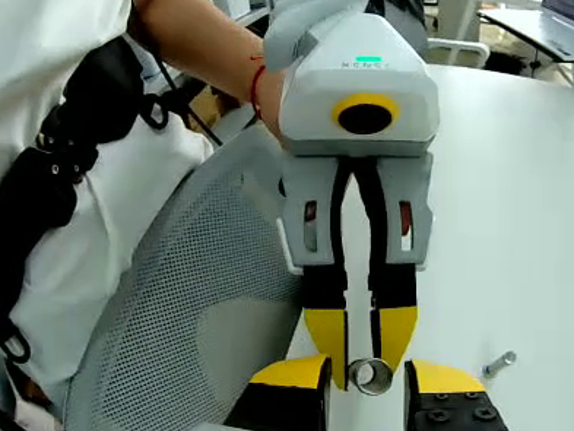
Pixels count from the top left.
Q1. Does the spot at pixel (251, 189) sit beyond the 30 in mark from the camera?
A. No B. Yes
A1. A

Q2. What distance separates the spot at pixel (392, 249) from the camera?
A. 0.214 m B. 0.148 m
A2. B

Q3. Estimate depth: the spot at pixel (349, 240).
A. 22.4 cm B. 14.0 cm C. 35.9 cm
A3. C

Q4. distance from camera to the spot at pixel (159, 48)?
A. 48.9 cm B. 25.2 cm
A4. B

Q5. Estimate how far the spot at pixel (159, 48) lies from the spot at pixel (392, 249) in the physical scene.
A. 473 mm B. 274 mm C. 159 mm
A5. B

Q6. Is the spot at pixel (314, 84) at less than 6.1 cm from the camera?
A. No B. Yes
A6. A

